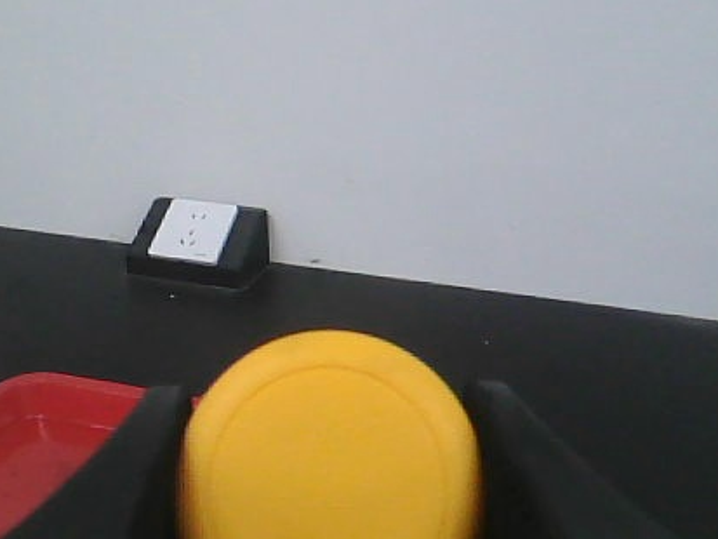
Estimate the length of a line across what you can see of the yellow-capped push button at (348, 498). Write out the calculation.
True size ~ 3.5 cm
Edge pixels: (178, 498), (482, 498)
Size in pixels = 482 - 178 = 304 px
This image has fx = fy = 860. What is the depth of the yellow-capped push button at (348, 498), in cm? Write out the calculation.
Depth = focal length * true size / size in pixels = 860 * 3.5 / 304 = 9.9 cm
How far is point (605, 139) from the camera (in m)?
0.882
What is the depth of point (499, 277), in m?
0.969
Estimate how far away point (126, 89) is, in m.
1.033
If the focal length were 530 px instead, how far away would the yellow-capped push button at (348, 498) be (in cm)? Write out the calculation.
Depth = focal length * true size / size in pixels = 530 * 3.5 / 304 = 6.1 cm
